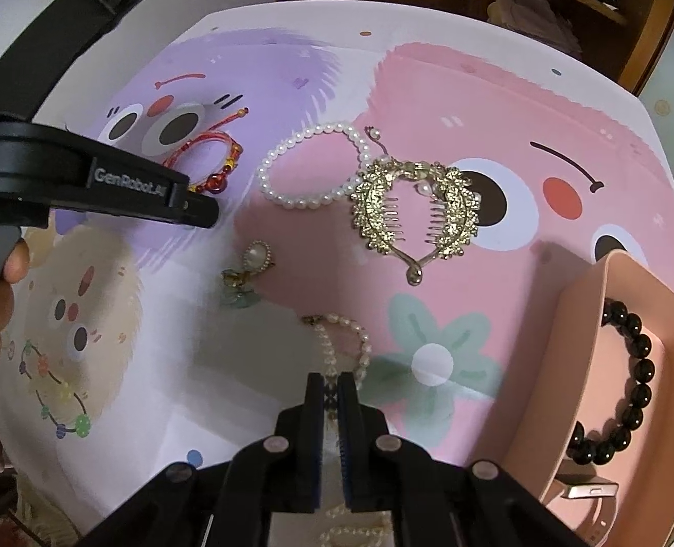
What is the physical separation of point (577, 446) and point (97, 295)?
1.041 feet

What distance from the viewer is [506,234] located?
0.543 ft

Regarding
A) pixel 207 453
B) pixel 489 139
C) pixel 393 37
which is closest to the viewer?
pixel 207 453

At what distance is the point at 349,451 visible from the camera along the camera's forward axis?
0.077 meters

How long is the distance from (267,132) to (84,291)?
0.185 meters

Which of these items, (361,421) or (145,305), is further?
(145,305)

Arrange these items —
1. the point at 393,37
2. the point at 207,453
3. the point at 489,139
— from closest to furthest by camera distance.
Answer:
1. the point at 207,453
2. the point at 489,139
3. the point at 393,37

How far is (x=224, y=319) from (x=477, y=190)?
168 mm

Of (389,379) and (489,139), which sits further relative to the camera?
(489,139)

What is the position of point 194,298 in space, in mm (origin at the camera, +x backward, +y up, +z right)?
(-171, -14, -83)

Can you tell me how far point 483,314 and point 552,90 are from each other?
0.254 metres

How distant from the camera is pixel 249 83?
245 millimetres

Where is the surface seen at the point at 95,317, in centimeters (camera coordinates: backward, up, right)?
(-17.5, -2.8, -17.3)

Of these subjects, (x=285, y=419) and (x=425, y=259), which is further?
(x=425, y=259)

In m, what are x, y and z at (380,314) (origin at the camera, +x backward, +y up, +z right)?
(-0.156, -0.021, 0.022)

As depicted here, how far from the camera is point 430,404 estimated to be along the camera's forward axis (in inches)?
5.40

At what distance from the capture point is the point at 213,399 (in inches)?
5.83

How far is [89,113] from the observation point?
30.3 cm

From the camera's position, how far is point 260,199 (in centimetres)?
19.0

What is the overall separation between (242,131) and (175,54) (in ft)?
0.840

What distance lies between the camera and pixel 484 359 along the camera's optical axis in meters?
0.142

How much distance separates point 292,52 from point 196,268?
9.37 inches

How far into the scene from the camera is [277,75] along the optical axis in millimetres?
244
